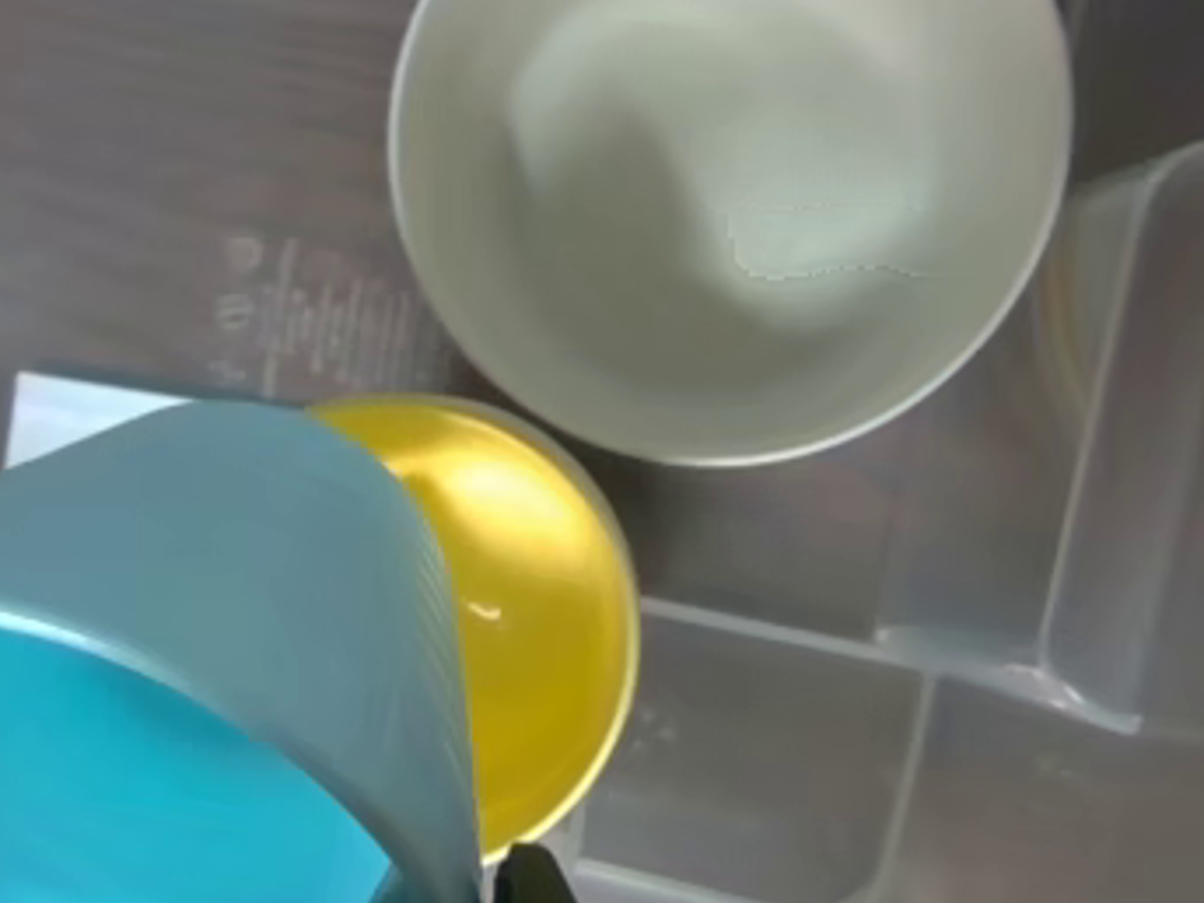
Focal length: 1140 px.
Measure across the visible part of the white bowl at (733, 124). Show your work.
Real size ~ 11.6 cm
Edges: (393, 183), (1062, 183)
Apparent size = 1062 - 393 = 669 px
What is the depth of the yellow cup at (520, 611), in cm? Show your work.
Real size ~ 7.0 cm
Edges: (439, 401), (588, 786)
Apparent size = sqrt((588 - 439)**2 + (786 - 401)**2) = 413 px
Depth = focal length * real size / apparent size = 1140 * 7.0 / 413 = 19.3 cm
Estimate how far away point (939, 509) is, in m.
0.265
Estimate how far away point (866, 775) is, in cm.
27.0
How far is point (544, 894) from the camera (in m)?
0.084
